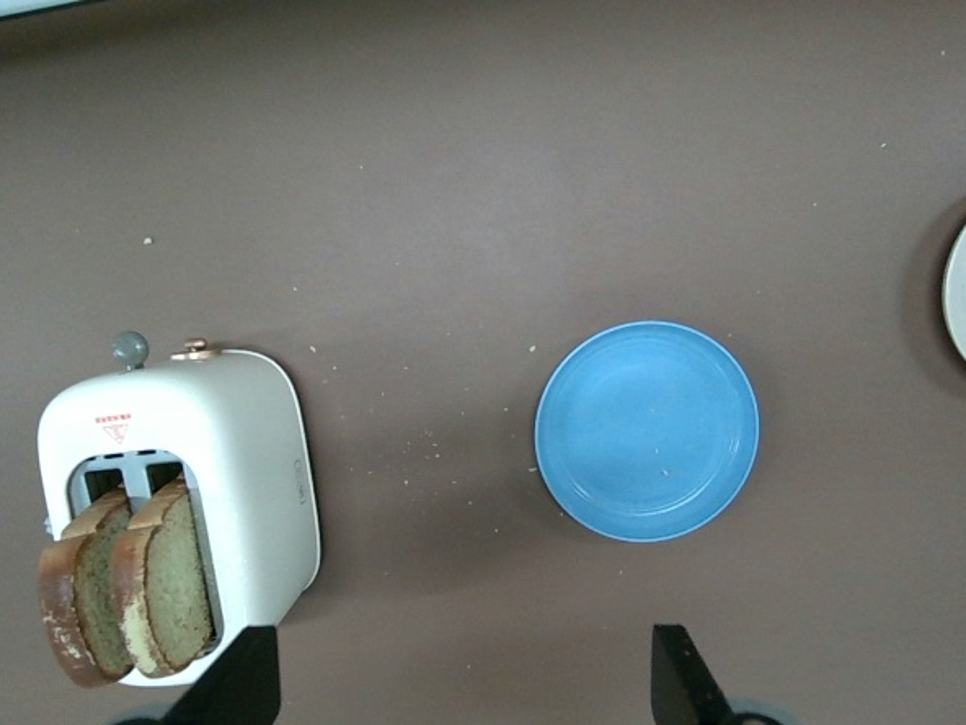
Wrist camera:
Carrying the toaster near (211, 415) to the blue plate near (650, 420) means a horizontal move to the right in the frame.
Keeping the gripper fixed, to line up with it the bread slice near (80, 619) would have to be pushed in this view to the right.
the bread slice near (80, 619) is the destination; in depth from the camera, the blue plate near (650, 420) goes closer
